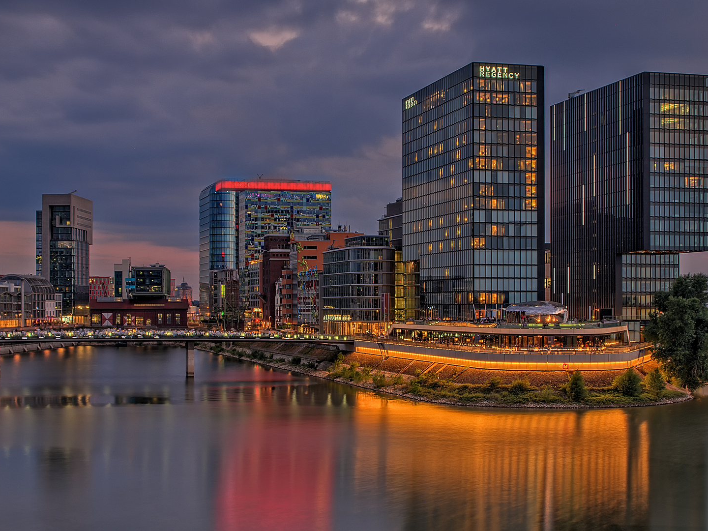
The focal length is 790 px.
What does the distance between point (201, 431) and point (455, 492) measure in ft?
107

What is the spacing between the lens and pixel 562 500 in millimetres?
53529

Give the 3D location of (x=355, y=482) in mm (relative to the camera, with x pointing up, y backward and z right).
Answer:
(-16292, -59151, 142)

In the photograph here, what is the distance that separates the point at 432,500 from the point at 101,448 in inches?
1312

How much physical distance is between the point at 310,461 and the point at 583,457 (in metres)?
22.9

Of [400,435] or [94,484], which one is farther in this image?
[400,435]

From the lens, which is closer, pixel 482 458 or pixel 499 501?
pixel 499 501

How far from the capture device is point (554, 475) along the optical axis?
197 feet

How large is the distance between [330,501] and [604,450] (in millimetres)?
27010

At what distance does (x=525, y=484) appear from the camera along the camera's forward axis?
57557 millimetres

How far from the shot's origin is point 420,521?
49.4 m

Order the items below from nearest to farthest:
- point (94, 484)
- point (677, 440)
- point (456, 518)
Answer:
point (456, 518) < point (94, 484) < point (677, 440)

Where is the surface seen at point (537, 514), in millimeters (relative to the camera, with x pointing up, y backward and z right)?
(-16164, -50736, 11903)

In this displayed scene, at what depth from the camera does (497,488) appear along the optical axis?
5626cm

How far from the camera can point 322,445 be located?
7183 centimetres

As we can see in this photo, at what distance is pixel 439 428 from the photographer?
7818 cm

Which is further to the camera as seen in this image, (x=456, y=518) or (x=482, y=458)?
(x=482, y=458)

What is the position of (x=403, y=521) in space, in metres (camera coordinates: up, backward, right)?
(-16.16, -49.54, 3.16)

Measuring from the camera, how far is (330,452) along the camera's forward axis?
6905 centimetres

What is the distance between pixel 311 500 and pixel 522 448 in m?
22.6

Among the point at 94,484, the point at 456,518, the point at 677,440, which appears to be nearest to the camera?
the point at 456,518

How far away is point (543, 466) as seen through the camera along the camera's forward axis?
62443 mm

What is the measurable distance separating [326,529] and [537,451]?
25883 millimetres
